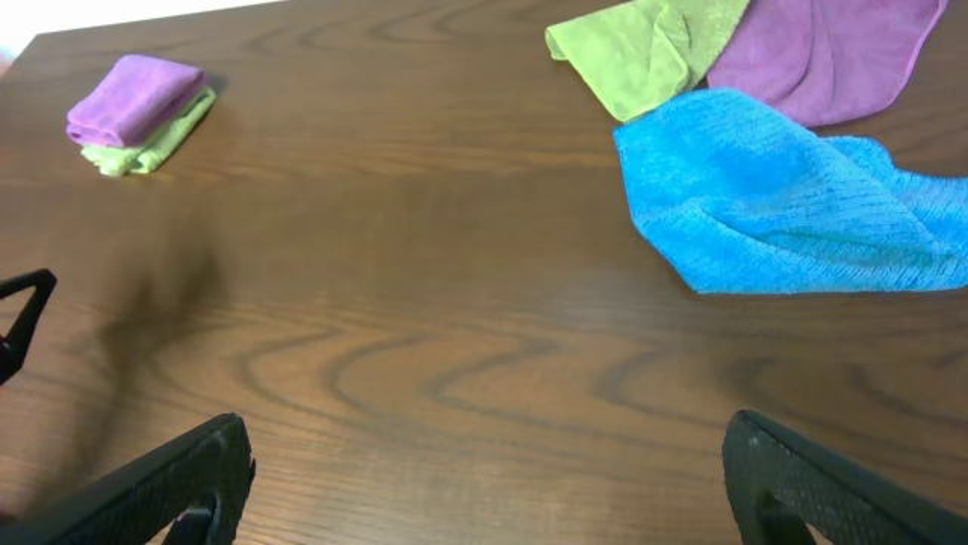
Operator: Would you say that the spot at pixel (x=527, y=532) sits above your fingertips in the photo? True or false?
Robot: False.
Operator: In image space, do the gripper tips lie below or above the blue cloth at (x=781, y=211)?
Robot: Below.
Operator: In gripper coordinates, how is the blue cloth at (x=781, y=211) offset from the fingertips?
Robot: 22.7cm right / 4.2cm down / 28.6cm forward.
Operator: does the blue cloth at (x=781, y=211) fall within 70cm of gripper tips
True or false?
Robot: True.
